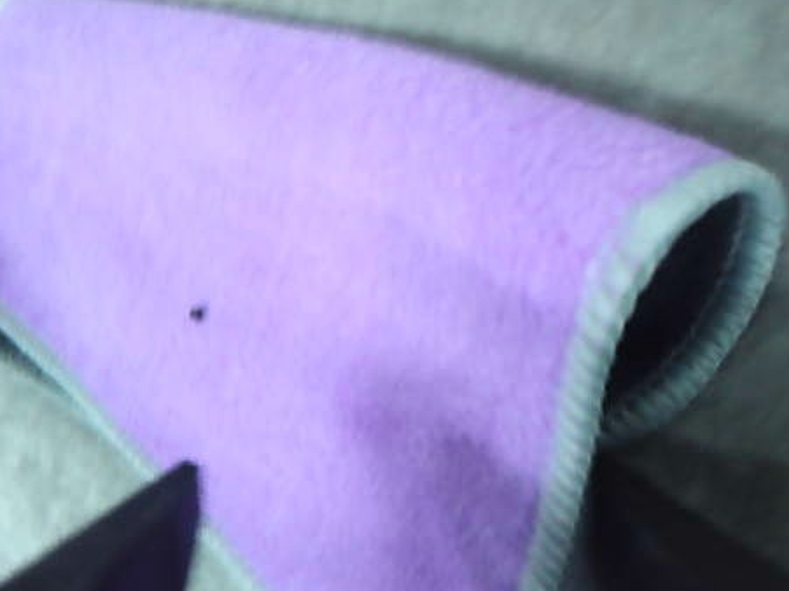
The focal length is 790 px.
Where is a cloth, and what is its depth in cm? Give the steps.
Pixel: (364, 277)
Edges: (241, 564), (412, 50)
Size in pixels = √((412 − 241)² + (564 − 50)²) = 542 px
Physical size ≈ 10.8 cm
Distance = focal length × physical size ÷ size in pixels = 790 × 10.8 ÷ 542 = 15.7 cm
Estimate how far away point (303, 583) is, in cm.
15.0
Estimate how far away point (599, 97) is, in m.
0.136
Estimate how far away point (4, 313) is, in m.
0.238
